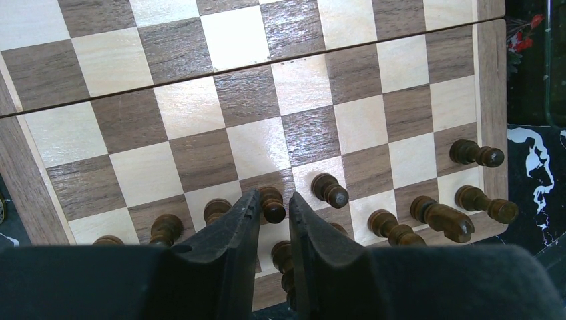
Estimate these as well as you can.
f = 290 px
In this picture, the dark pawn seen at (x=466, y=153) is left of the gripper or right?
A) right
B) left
A

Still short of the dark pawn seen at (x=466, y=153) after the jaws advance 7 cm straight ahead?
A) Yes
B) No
B

